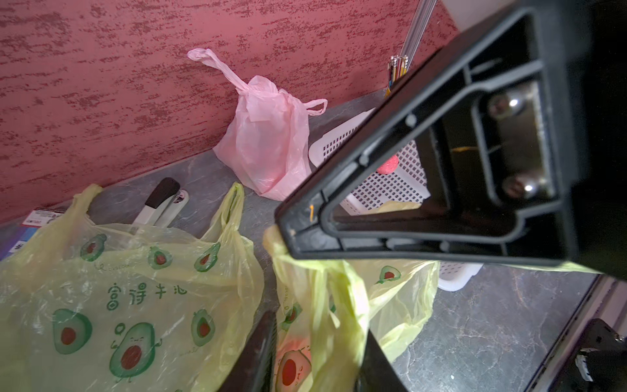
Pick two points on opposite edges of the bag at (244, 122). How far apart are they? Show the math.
True span: about 19.5 cm
Edge pixels: (226, 165), (264, 77)
Span in pixels = sqrt((264 - 226)^2 + (165 - 77)^2) = 96 px
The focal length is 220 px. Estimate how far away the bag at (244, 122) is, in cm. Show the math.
Depth = focal length * true span / span in pixels = 220 * 19.5 / 96 = 44.7 cm
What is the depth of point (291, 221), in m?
0.066
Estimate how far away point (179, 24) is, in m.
0.372
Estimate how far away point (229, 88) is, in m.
0.499
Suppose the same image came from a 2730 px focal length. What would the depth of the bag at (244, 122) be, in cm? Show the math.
Depth = focal length * true span / span in pixels = 2730 * 19.5 / 96 = 554.5 cm
